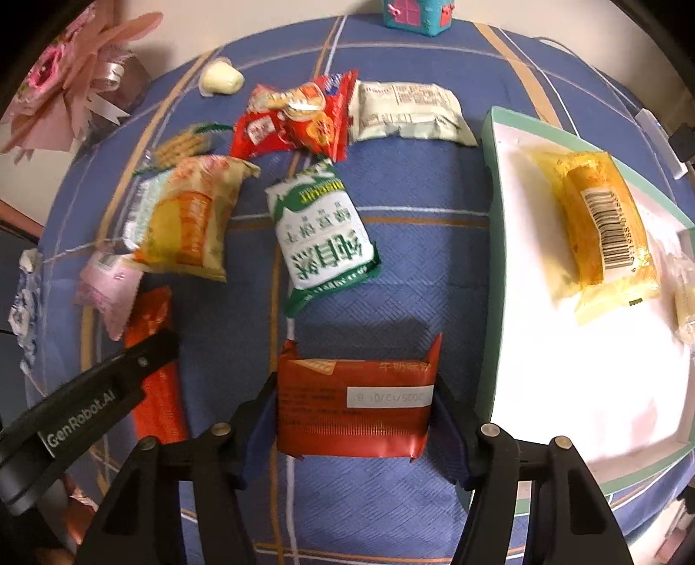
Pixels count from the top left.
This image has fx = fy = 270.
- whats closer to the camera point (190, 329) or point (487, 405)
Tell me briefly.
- Point (487, 405) is in front.
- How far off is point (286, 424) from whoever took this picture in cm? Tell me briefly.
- 9.3 centimeters or so.
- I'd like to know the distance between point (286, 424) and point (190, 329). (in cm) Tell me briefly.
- I get 7.5 centimeters.
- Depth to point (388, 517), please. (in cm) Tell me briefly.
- Around 9.4 centimeters.
